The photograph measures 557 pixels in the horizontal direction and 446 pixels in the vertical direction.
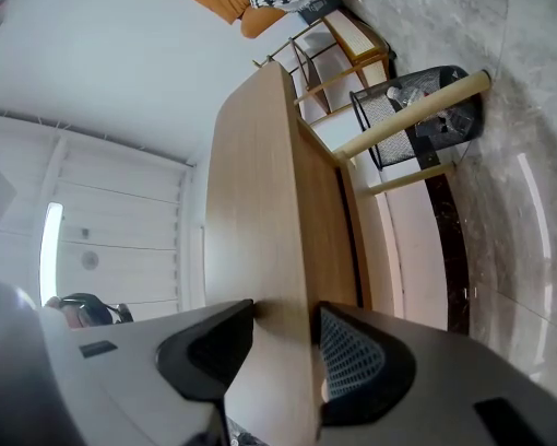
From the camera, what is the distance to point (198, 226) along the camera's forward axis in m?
2.27

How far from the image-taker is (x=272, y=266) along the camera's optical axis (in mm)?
105

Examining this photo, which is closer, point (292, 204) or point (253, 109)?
point (292, 204)

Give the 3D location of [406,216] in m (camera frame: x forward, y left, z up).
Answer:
(0.604, -0.557, 0.025)

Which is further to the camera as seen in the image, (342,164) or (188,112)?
(188,112)

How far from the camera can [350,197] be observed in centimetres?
27.0

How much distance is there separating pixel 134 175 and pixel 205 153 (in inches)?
43.69

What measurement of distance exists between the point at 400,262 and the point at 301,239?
73.7 cm

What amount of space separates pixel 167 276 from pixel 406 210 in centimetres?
272.4

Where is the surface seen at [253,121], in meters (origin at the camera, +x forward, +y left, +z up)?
(0.128, 0.022, 0.086)

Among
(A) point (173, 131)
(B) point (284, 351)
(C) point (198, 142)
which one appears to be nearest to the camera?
(B) point (284, 351)

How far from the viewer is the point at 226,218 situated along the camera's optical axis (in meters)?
0.13

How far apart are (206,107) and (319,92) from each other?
131.5cm

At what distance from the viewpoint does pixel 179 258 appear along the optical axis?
212.3 cm

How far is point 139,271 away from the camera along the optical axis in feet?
5.88

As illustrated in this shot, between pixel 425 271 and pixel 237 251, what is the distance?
0.78 m

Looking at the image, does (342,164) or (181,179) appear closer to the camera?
(342,164)

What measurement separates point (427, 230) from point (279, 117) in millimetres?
761

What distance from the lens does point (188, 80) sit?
1144 mm

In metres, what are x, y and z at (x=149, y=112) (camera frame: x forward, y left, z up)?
(1.380, 1.468, 1.235)

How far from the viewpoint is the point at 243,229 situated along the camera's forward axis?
4.74 inches

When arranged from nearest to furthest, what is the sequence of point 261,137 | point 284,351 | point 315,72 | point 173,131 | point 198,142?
point 284,351
point 261,137
point 315,72
point 173,131
point 198,142

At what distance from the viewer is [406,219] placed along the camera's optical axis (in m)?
0.60
